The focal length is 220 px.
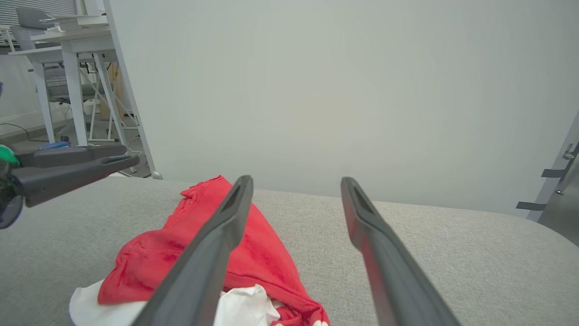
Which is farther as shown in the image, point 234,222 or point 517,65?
point 517,65

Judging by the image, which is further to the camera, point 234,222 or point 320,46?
point 320,46

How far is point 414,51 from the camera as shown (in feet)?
1.533

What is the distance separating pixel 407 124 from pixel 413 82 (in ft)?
0.312

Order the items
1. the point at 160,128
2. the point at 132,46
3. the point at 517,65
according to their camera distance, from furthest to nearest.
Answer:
the point at 160,128, the point at 132,46, the point at 517,65

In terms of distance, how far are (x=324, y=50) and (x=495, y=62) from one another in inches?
13.94

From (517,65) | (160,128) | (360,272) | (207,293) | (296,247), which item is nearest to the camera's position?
(207,293)

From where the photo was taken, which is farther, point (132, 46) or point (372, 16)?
point (132, 46)

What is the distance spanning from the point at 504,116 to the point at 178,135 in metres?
0.886

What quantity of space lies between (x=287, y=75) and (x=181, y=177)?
0.548 m

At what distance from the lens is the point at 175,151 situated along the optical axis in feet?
2.546

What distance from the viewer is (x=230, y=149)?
70.3 cm

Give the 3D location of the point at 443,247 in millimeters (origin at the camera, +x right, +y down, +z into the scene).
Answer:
(218, 121, 306)

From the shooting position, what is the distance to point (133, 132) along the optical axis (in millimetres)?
2406

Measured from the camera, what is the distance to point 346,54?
50.4 centimetres

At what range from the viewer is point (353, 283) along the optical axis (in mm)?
254

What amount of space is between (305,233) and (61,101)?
2836 mm

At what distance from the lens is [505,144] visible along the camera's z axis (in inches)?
19.20

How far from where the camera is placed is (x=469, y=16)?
419 mm

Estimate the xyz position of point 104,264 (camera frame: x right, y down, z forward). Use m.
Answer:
(-0.240, 0.135, 0.282)

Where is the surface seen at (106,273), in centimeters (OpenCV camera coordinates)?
(-22.8, 14.0, 27.0)

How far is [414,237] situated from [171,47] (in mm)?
733

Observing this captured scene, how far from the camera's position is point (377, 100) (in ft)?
1.727
